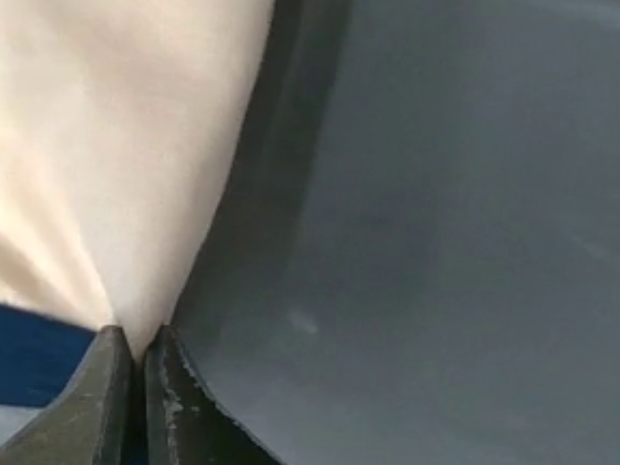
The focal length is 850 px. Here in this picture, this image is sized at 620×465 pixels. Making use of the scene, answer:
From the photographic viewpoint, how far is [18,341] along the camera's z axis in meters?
0.151

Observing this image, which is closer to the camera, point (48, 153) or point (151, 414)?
point (151, 414)

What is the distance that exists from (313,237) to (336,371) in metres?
0.026

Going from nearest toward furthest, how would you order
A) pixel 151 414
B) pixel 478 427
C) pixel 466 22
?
pixel 151 414 → pixel 466 22 → pixel 478 427

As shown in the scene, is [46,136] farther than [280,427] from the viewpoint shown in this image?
No

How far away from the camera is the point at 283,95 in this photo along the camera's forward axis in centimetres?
13.3

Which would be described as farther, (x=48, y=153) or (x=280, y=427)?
(x=280, y=427)

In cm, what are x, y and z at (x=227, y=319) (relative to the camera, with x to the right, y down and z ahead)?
(-1.5, 1.6, 15.2)

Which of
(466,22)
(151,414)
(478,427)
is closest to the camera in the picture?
(151,414)

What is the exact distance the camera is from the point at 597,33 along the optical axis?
12.1 centimetres

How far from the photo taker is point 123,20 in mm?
127

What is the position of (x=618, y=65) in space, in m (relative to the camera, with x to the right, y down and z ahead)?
(0.041, -0.023, 0.122)

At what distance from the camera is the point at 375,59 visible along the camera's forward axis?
0.420 feet

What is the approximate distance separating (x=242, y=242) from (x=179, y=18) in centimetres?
4.0

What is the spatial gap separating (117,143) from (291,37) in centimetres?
3.2

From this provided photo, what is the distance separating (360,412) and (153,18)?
7.7 centimetres

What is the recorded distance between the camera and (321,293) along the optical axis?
14.6 cm

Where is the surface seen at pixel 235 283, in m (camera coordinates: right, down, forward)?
(-0.013, 0.009, 0.148)

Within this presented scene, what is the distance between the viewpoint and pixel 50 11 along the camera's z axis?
0.129m

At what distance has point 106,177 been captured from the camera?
0.135 m

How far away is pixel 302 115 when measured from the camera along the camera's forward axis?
5.26 inches
